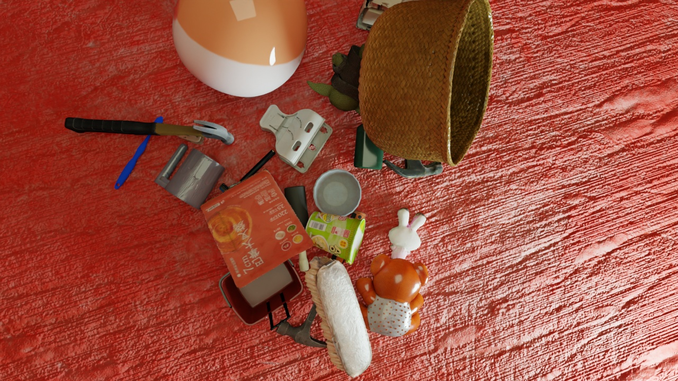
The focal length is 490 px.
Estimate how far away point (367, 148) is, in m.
1.040
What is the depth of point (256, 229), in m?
0.919
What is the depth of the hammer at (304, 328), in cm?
106.8
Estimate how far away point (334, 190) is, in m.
1.054
